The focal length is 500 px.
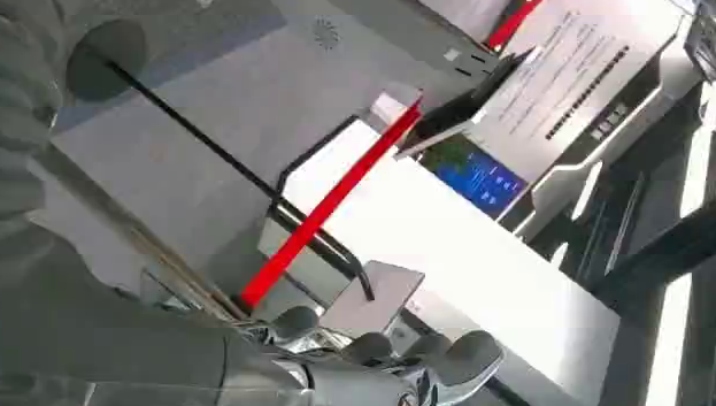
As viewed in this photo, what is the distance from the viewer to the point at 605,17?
568.6cm

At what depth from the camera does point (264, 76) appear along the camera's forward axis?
2.49 m

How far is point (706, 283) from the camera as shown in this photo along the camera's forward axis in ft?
8.94

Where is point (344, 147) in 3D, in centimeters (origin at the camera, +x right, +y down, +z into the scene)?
(-10.0, -42.0, 385.0)

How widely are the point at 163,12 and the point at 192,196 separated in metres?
1.19

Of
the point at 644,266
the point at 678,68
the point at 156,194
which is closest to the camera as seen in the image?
the point at 156,194

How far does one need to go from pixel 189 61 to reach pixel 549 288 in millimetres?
2848

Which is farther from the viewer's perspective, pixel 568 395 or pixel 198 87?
pixel 568 395

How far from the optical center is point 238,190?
3.11 m

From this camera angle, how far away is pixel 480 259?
3515 mm

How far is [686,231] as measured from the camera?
3.26 m

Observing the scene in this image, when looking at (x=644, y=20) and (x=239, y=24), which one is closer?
(x=239, y=24)

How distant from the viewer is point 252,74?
2.36 m

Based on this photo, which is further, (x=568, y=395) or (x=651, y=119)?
(x=651, y=119)

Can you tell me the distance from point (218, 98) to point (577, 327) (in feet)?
9.14

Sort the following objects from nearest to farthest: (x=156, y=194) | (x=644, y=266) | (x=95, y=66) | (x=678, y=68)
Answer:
(x=95, y=66) < (x=156, y=194) < (x=644, y=266) < (x=678, y=68)

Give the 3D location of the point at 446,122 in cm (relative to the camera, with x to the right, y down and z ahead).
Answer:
(23.6, -21.2, 131.5)

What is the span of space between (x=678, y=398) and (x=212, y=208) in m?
2.65

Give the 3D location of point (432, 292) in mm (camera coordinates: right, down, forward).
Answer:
(502, 601, 3284)

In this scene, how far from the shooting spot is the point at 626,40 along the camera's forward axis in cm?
566.2

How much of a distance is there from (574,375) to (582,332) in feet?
1.16

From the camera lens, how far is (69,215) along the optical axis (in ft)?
6.41

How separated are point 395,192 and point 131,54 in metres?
2.29
